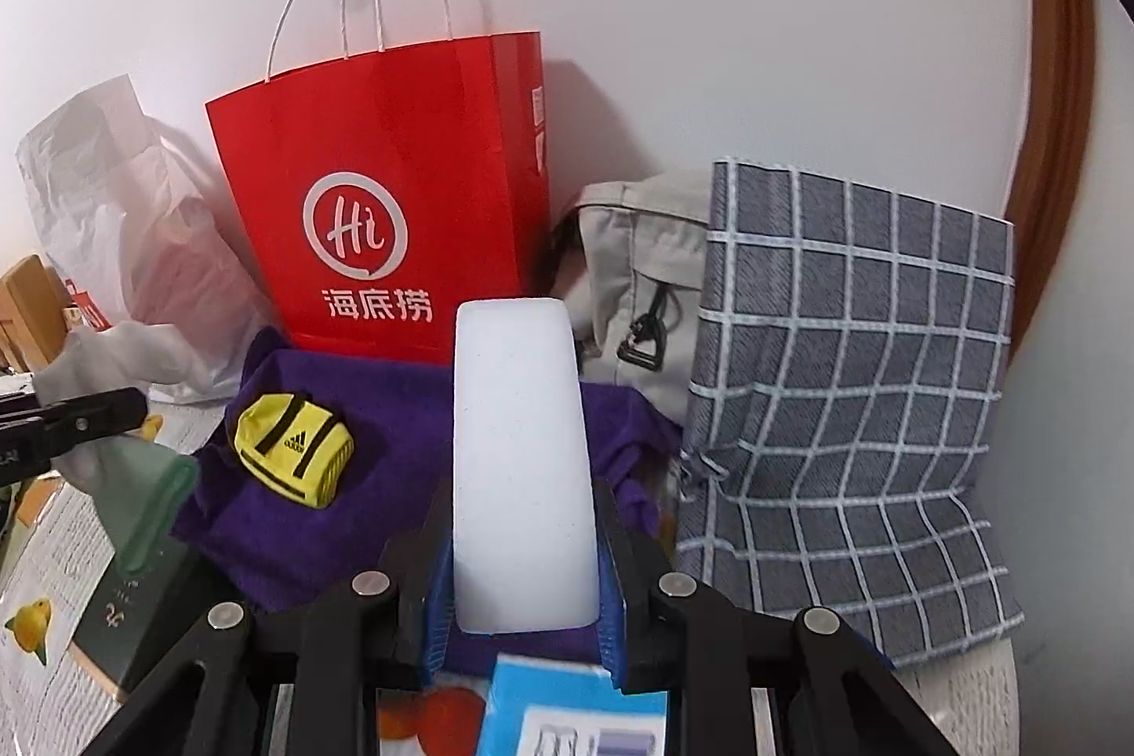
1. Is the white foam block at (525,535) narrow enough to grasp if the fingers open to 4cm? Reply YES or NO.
YES.
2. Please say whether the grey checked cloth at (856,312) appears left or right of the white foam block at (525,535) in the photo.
Right.
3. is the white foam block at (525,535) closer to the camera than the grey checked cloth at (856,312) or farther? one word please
Closer.
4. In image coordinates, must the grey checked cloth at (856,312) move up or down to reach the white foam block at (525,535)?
Down.
